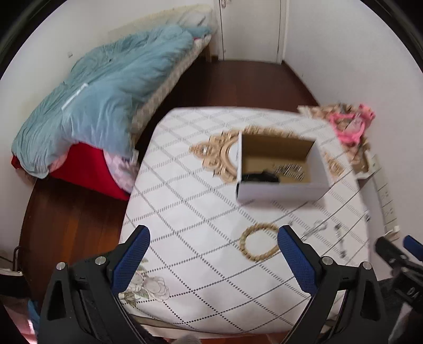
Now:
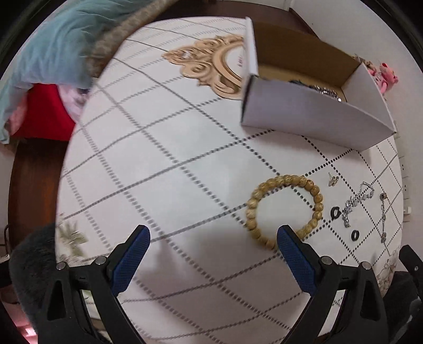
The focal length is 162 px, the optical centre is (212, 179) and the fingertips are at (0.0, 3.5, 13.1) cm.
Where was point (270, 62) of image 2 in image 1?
[255, 152]
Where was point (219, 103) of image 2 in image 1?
[225, 187]
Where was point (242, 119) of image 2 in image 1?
[237, 197]
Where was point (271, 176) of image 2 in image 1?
[253, 224]
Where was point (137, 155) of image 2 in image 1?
[182, 215]
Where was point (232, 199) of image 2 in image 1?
[233, 235]
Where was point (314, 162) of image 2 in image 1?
[279, 214]
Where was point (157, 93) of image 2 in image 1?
[190, 179]
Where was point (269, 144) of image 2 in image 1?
[252, 208]
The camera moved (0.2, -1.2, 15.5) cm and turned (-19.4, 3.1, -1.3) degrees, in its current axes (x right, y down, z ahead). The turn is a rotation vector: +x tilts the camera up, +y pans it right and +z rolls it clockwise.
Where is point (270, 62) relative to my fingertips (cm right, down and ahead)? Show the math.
Same point in image 1: (255, 152)
Lens distortion: too large to triangulate
Estimated depth ~ 17.0 cm
Right of the camera ~ 8.0 cm
Down from the camera ~ -16.2 cm
Offset = (right, down, depth) - fingertips = (8.0, -16.2, 17.0) - (0.0, 3.5, 13.1) = (8.0, -19.7, 3.9) cm
Is that point where the fingertips would close? no
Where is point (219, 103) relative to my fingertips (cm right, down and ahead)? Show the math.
Same point in image 1: (225, 187)
Lens distortion: too large to triangulate
Estimated depth ~ 16.3 cm
Right of the camera ~ 0.7 cm
Down from the camera ~ -8.3 cm
Offset = (right, down, depth) - fingertips = (0.7, -8.3, 16.3) - (0.0, 3.5, 13.1) = (0.7, -11.8, 3.2) cm
Is that point where the fingertips would close? no
